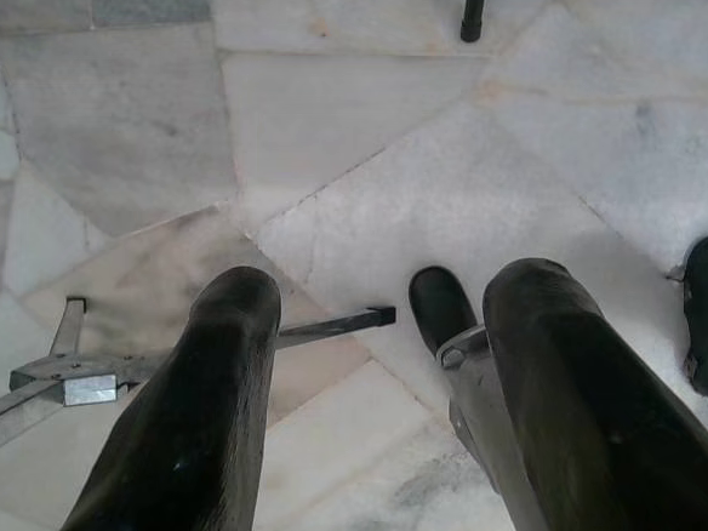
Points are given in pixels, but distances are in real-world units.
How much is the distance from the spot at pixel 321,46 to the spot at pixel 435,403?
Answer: roughly 47.3 centimeters
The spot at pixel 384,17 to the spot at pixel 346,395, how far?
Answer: roughly 47.9 centimeters
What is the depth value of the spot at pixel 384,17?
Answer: roughly 59.4 centimeters
